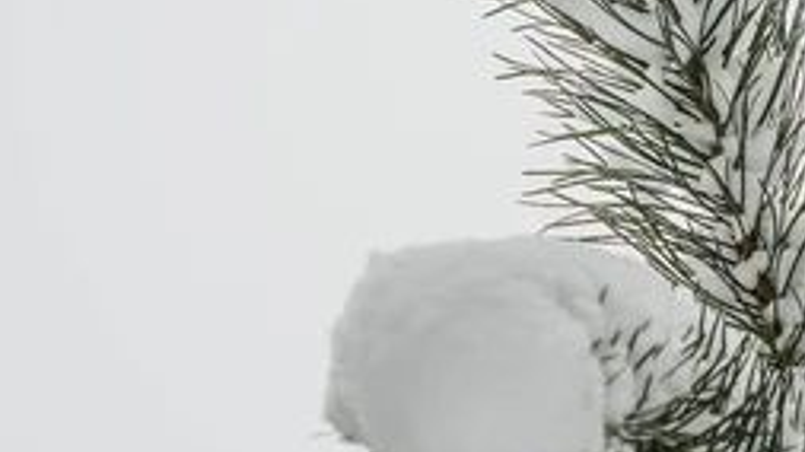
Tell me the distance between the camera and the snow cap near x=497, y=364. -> 0.544 m
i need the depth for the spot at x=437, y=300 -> 0.560 m
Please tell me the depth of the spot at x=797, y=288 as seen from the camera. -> 0.699 m
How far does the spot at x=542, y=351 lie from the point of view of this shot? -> 0.550 m
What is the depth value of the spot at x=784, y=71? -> 0.702 m
